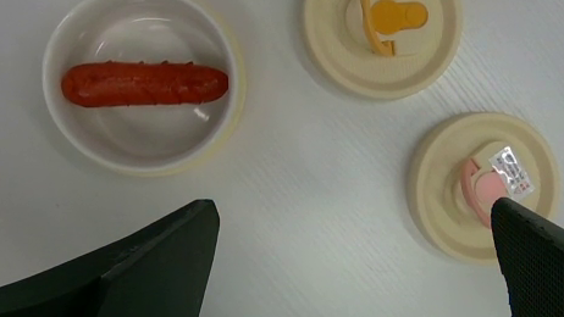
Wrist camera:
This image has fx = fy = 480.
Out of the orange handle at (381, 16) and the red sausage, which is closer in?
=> The red sausage.
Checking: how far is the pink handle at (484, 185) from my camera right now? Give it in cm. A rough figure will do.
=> 35 cm.
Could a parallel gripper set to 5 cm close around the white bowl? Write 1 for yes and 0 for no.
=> 0
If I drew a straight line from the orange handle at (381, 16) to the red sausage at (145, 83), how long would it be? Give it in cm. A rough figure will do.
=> 16 cm.
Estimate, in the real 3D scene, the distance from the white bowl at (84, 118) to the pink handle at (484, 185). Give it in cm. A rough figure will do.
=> 27 cm.
